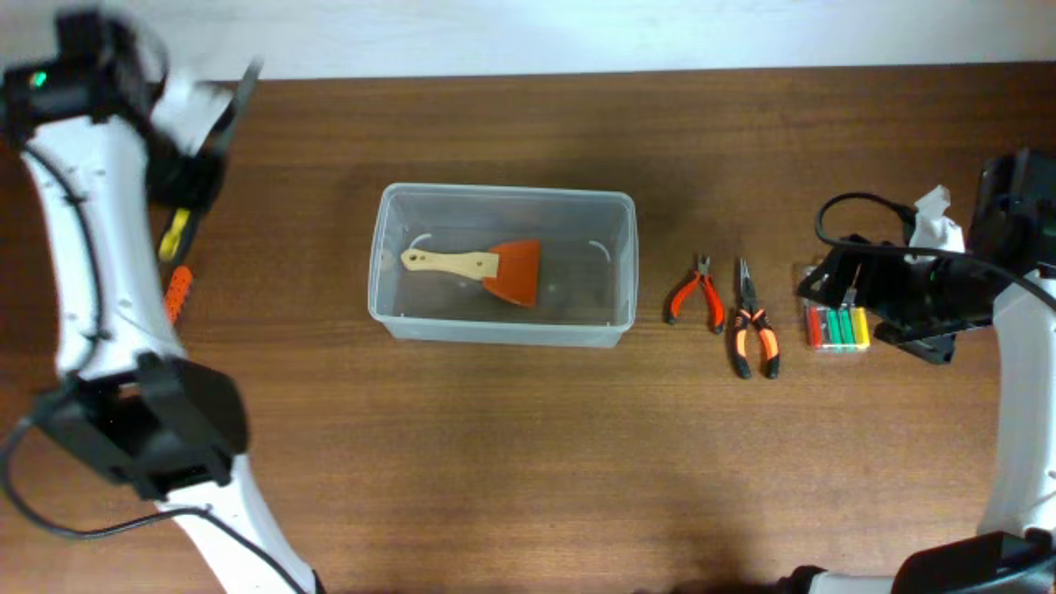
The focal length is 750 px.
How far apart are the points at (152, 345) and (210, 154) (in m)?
0.280
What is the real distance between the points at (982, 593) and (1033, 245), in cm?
22.6
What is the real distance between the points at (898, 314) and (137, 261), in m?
0.600
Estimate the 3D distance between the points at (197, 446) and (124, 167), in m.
0.198
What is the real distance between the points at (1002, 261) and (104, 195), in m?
0.606
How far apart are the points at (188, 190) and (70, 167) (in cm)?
19.3
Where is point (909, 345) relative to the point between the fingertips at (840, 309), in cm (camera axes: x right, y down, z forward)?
3.0, 3.1, -7.8
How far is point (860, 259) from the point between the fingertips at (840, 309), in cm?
9.5
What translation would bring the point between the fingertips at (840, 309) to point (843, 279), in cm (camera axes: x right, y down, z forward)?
-3.4, -2.8, -9.0
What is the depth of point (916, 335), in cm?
65.7
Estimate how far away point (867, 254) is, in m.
0.675
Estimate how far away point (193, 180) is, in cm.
69.6
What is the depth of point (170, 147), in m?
0.637
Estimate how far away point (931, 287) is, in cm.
61.4
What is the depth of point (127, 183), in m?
0.514
